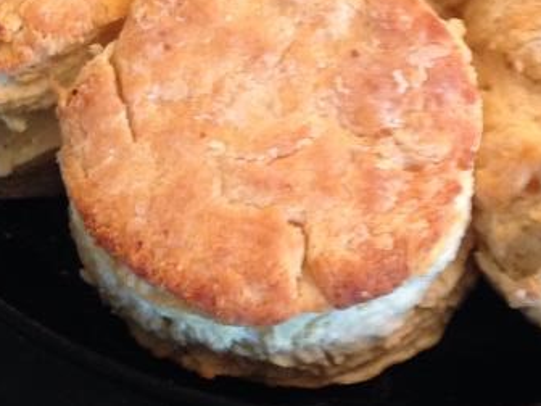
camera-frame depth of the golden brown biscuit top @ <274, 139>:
0.327 m.
